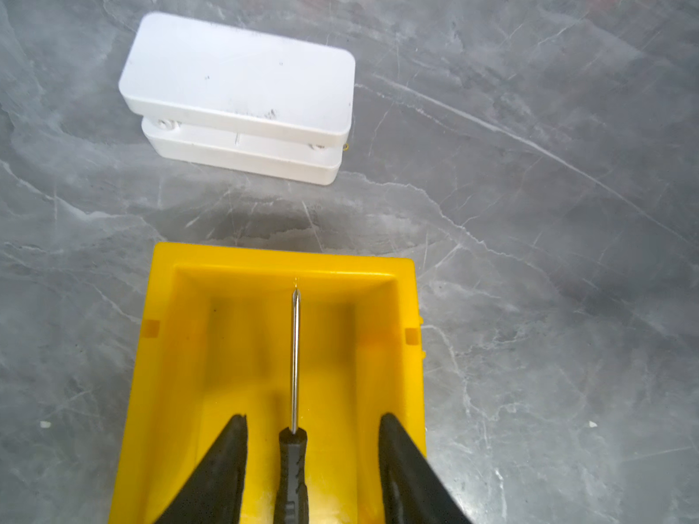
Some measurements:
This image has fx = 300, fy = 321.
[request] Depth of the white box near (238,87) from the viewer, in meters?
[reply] roughly 0.185 m
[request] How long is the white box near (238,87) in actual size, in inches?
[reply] roughly 5.6 in
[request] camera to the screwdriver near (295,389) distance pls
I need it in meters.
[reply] roughly 0.169 m
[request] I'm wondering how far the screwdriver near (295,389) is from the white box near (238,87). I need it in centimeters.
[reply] roughly 17.5 cm
